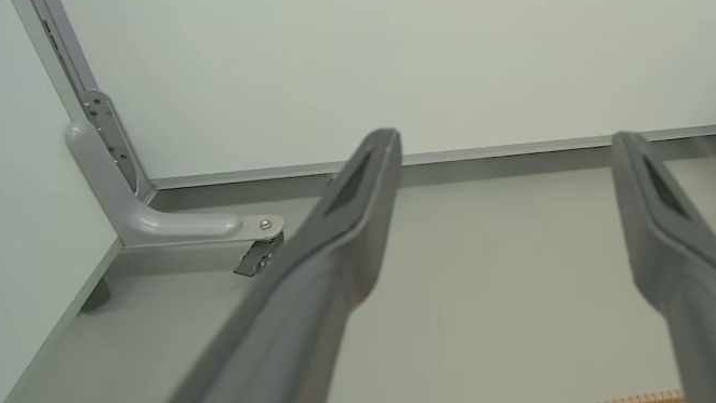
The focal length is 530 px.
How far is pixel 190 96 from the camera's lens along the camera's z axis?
815 millimetres

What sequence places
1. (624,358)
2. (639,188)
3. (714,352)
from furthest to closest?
1. (624,358)
2. (639,188)
3. (714,352)

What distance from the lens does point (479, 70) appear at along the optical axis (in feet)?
2.433

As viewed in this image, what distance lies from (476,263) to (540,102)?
261 millimetres

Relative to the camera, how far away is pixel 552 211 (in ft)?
2.619

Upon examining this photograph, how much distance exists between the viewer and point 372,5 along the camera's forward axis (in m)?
0.697

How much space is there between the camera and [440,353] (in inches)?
26.13

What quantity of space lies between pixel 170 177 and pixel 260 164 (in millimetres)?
141

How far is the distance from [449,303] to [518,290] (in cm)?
9.4

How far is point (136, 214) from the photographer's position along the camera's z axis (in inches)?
31.20

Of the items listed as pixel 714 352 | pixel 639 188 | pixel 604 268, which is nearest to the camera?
pixel 714 352

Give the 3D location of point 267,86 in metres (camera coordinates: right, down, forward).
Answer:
(-0.126, -0.165, 0.792)

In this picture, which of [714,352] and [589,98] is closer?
[714,352]

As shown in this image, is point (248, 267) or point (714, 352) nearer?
point (714, 352)

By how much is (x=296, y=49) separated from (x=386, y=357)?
422 millimetres

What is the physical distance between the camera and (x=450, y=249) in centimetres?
78.6

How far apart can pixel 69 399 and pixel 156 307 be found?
0.138 metres

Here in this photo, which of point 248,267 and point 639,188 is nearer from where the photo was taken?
point 639,188

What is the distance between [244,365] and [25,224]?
2.221ft

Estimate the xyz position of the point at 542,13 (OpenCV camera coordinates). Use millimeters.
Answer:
(251, -260, 676)

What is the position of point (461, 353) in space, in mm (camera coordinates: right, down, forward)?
(125, 183, 656)

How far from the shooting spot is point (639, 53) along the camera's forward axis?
697 mm

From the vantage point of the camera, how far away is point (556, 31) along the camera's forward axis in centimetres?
69.1
